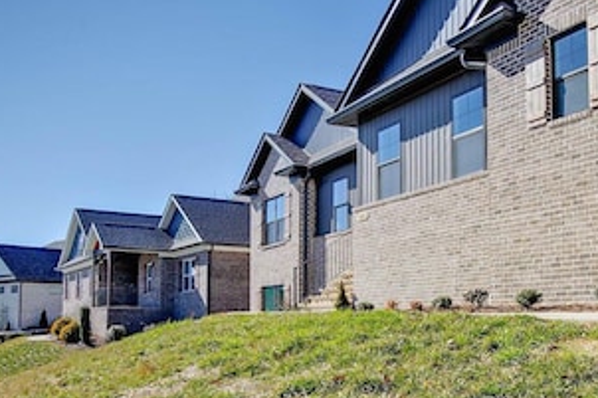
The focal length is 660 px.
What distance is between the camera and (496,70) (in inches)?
453

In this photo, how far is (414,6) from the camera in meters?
15.2

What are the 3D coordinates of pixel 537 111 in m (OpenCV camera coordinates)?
(3.81, -1.38, 10.30)

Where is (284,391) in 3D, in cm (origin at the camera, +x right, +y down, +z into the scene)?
(-14, 194, 658)

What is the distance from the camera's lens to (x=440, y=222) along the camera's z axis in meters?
12.4

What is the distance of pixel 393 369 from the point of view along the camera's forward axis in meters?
6.24

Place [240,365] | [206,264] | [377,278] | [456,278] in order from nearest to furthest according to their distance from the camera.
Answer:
[240,365], [456,278], [377,278], [206,264]

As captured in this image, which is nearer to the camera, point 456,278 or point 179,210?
point 456,278

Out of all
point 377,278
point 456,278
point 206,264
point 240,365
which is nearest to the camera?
point 240,365

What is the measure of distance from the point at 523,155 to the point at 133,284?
25.4 m

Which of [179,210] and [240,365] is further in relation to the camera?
[179,210]

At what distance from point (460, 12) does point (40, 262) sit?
4070 centimetres

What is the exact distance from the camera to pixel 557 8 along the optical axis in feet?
33.6

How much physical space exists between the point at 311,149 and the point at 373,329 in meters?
13.8

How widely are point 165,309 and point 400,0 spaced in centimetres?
1965

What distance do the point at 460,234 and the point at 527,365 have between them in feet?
21.7

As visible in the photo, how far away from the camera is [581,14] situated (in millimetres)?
9720

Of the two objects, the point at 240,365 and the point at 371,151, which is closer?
the point at 240,365

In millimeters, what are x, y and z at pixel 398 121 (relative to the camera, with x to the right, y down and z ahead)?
(2267, -1693, 14761)

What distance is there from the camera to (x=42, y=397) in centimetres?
956

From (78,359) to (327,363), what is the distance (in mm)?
7730

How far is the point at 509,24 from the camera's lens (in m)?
11.2

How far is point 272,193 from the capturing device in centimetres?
2332
